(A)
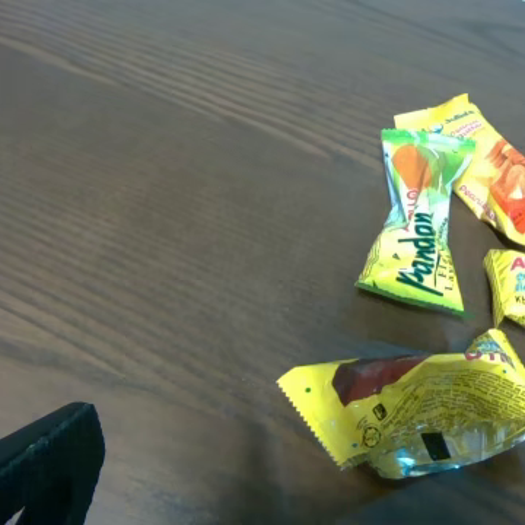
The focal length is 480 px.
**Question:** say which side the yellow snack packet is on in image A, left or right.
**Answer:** right

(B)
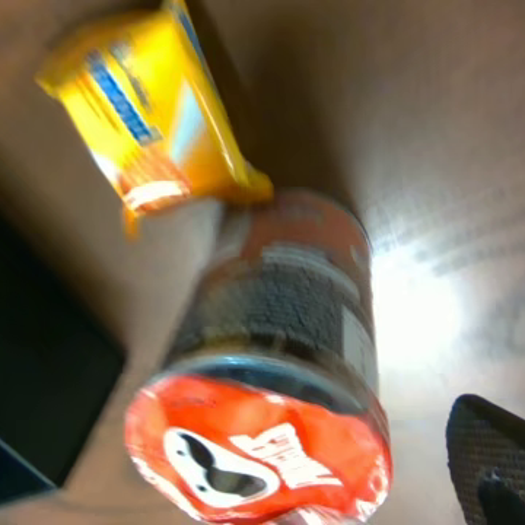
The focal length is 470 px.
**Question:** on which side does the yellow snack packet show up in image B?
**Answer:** left

